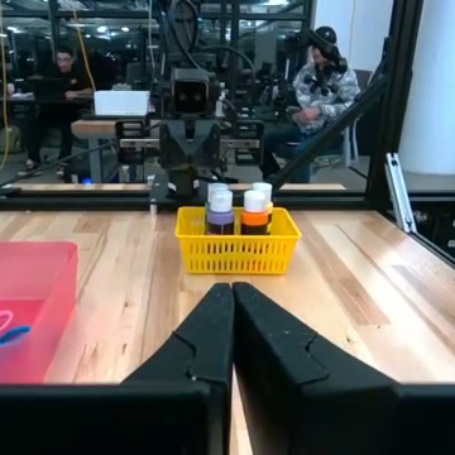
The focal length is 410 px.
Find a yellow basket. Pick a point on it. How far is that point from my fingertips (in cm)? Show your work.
Where the fingertips would meet: pixel (236, 303), depth ≈ 11.0 cm
Yellow basket: pixel (250, 254), depth ≈ 50.7 cm
Forward = object depth - fingertip depth = 50.7 - 11.0 = 39.7 cm
Right of the fingertips ≈ 5.4 cm
Down from the fingertips ≈ 0.9 cm
Distance = sqrt(forward^2 + right^2 + down^2) = sqrt(39.7^2 + 5.4^2 + 0.9^2) = 40.1 cm
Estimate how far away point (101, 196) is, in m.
0.809
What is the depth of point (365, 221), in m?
0.718
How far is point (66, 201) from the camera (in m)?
0.767
